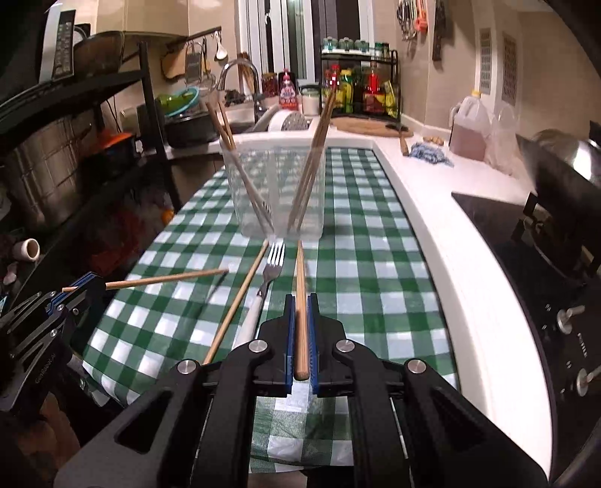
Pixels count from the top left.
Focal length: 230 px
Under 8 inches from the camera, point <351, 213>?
No
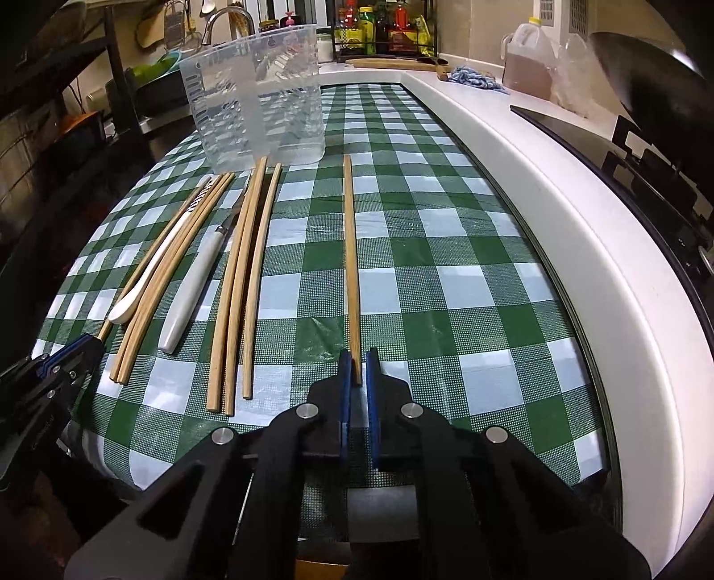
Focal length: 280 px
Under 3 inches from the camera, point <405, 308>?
No
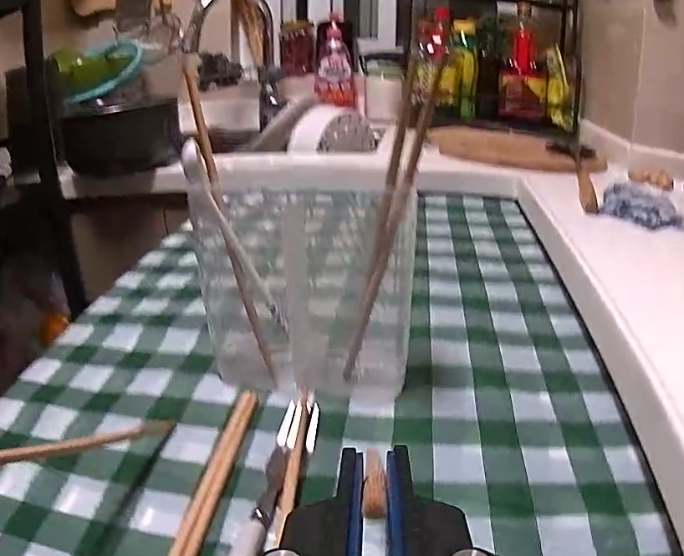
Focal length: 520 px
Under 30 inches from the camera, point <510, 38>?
No
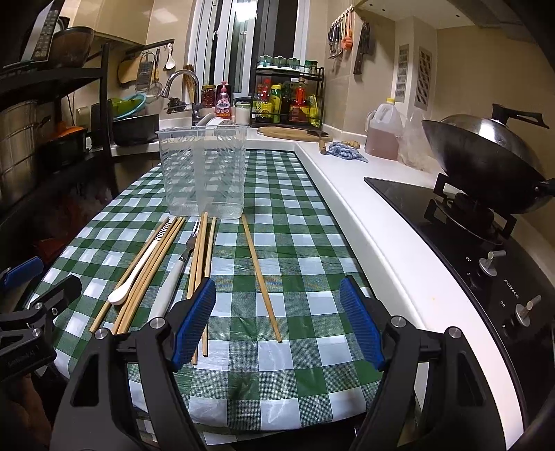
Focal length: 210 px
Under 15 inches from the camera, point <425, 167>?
No
